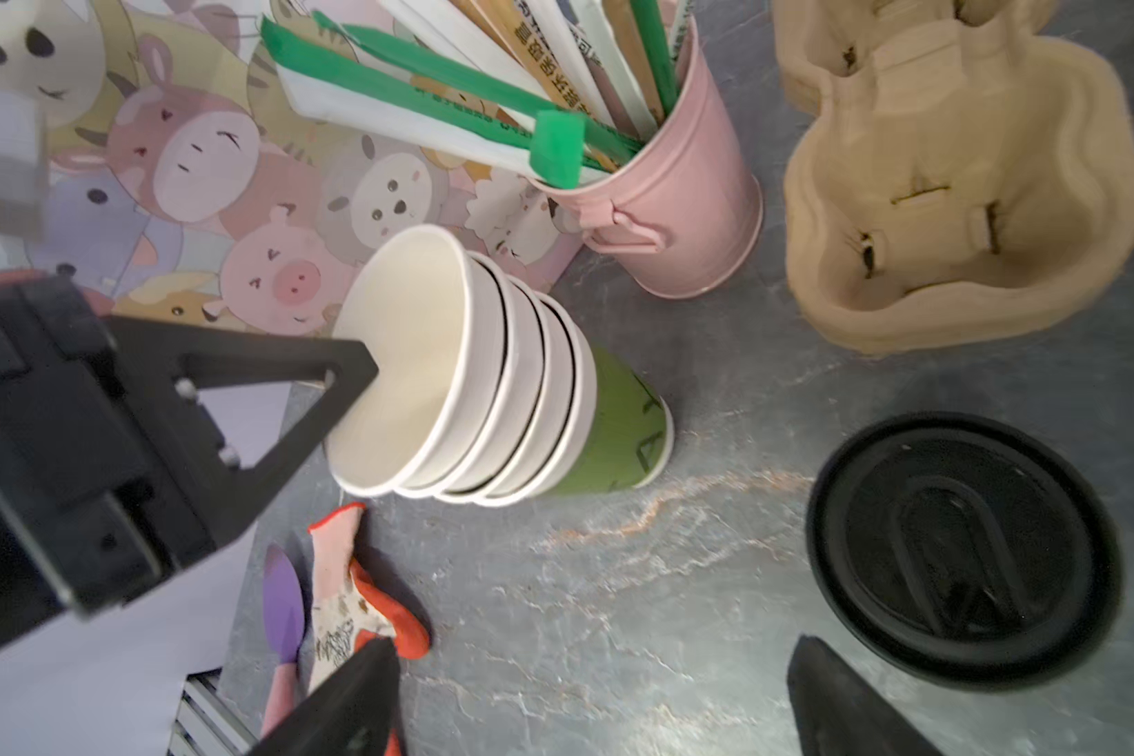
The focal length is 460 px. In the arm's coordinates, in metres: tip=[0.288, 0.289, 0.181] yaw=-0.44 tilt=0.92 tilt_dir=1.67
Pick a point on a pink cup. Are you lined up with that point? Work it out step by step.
Pink cup: at (675, 214)
Going straight down, the gripper lands at: (780, 600)
Error right in the picture ≈ -0.014 m
Error up in the picture ≈ 0.164 m
Picture right, in the arm's axes = (cos(yaw), sin(yaw)) = (cos(-0.44), sin(-0.44)) = (0.905, -0.426)
Picture up, in the arm's axes = (-sin(yaw), cos(yaw)) = (0.426, 0.905)
Move = error right × picture right + error up × picture up = -0.014 × (0.905, -0.426) + 0.164 × (0.426, 0.905) = (0.057, 0.154) m
Goal = tip + move = (0.288, 0.289) + (0.057, 0.154) = (0.345, 0.443) m
Distance to move = √(0.057² + 0.154²) = 0.164 m
Lined up (within 0.02 m)? 0.164 ≥ 0.02, so no
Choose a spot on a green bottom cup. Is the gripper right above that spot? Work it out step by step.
Green bottom cup: at (629, 443)
Going straight down, the gripper lands at: (780, 600)
Error right in the picture ≈ -0.048 m
Error up in the picture ≈ 0.067 m
Picture right, in the arm's axes = (cos(yaw), sin(yaw)) = (cos(-0.44), sin(-0.44)) = (0.905, -0.426)
Picture up, in the arm's axes = (-sin(yaw), cos(yaw)) = (0.426, 0.905)
Move = error right × picture right + error up × picture up = -0.048 × (0.905, -0.426) + 0.067 × (0.426, 0.905) = (-0.015, 0.081) m
Goal = tip + move = (0.288, 0.289) + (-0.015, 0.081) = (0.273, 0.370) m
Distance to move = √((-0.015)² + 0.081²) = 0.082 m
Lined up (within 0.02 m)? 0.082 ≥ 0.02, so no
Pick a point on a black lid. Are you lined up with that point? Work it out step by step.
Black lid: at (960, 539)
Going straight down, the gripper lands at: (780, 600)
Error right in the picture ≈ 0.072 m
Error up in the picture ≈ 0.026 m
Picture right, in the arm's axes = (cos(yaw), sin(yaw)) = (cos(-0.44), sin(-0.44)) = (0.905, -0.426)
Picture up, in the arm's axes = (-sin(yaw), cos(yaw)) = (0.426, 0.905)
Move = error right × picture right + error up × picture up = 0.072 × (0.905, -0.426) + 0.026 × (0.426, 0.905) = (0.076, -0.007) m
Goal = tip + move = (0.288, 0.289) + (0.076, -0.007) = (0.364, 0.282) m
Distance to move = √(0.076² + (-0.007)²) = 0.076 m
Lined up (within 0.02 m)? 0.076 ≥ 0.02, so no
